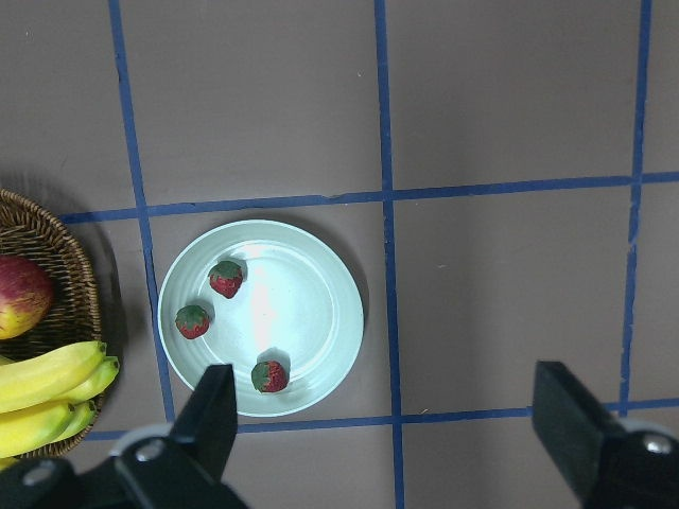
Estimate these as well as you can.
point x=629, y=162 distance from viewpoint: 47.2 cm
range point x=629, y=162 to point x=441, y=215: 18.5 cm
measured depth of point x=42, y=370: 41.4 cm
range to point x=441, y=215: 48.2 cm
real distance point x=38, y=375 to point x=382, y=349: 31.0 cm
camera depth of point x=382, y=349: 51.0 cm
depth of point x=4, y=29: 44.8 cm
